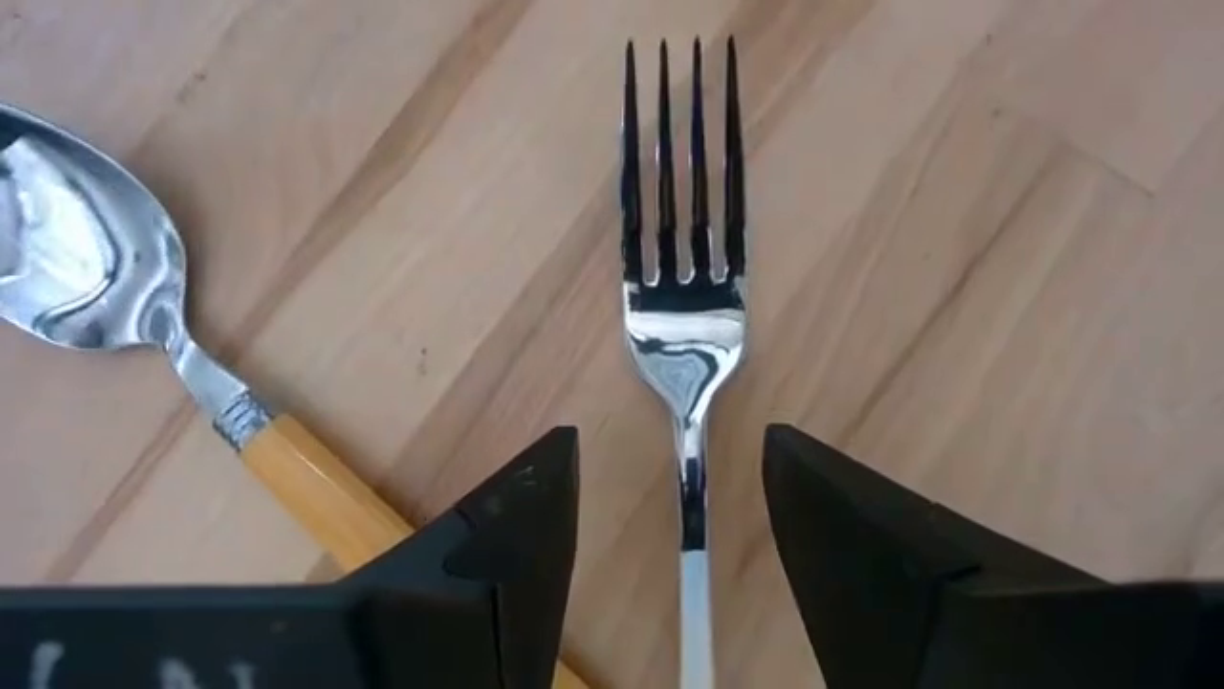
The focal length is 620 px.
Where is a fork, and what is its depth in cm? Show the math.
Pixel: (685, 314)
Edge pixels: (635, 365), (738, 363)
Size in pixels = √((738 - 635)² + (365 - 363)²) = 103 px
Physical size ≈ 2.0 cm
Distance = focal length × physical size / size in pixels = 620 × 2.0 / 103 = 12.0 cm
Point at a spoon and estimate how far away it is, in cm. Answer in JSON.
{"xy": [90, 247], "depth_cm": 13.0}
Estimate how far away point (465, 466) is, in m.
0.129
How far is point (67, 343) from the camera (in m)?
0.132
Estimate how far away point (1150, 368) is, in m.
0.122
